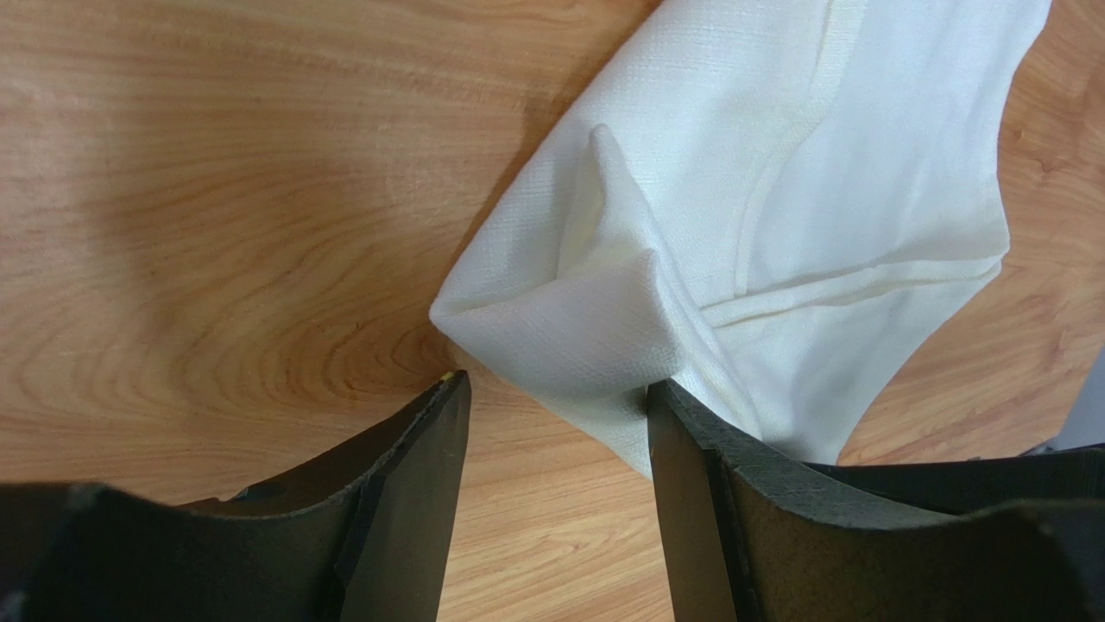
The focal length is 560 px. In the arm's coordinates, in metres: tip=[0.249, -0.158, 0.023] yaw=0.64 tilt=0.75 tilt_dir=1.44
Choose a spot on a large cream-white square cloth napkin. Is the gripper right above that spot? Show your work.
Large cream-white square cloth napkin: at (791, 180)
Spot straight below the gripper: (557, 387)
Offset right in the picture ≈ 0.106 m
Offset up in the picture ≈ 0.046 m
Picture right, in the arm's axes = (cos(yaw), sin(yaw)) = (cos(0.64), sin(0.64)) = (0.802, 0.597)
Picture up, in the arm's axes = (-sin(yaw), cos(yaw)) = (-0.597, 0.802)
Move = offset right × picture right + offset up × picture up = 0.106 × (0.802, 0.597) + 0.046 × (-0.597, 0.802) = (0.058, 0.100) m
Goal = tip + move = (0.249, -0.158) + (0.058, 0.100) = (0.307, -0.058) m
Distance to move = √(0.058² + 0.100²) = 0.116 m
Lined up (within 0.02 m)? 0.116 ≥ 0.02, so no
